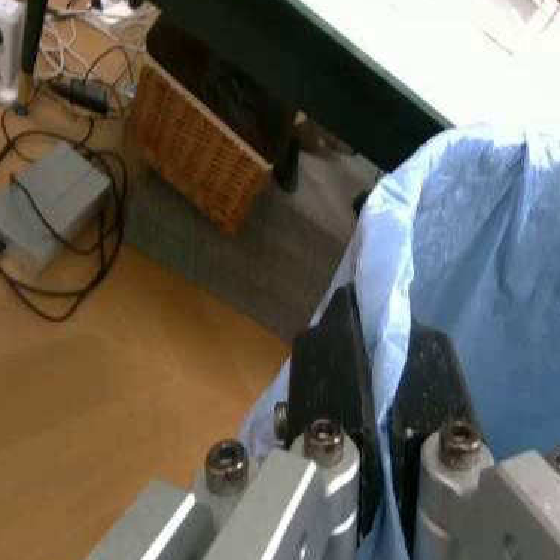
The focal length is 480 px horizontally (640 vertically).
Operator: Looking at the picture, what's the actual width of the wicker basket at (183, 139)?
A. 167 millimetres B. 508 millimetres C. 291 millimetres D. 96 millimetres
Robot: A
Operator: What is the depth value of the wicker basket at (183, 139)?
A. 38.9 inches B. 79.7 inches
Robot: A
